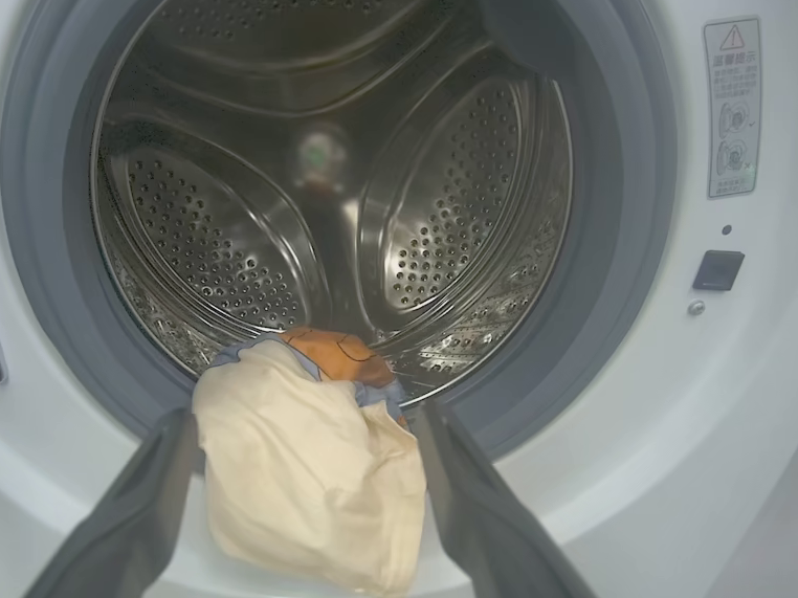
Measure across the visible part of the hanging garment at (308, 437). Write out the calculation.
Physical size ≈ 18.9 cm
Endpoints: (294, 328), (328, 581)
Apparent size = √((328 - 294)² + (581 - 328)²) = 255 px
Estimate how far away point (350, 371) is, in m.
0.394
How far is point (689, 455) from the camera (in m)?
0.314
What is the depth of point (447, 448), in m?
0.090
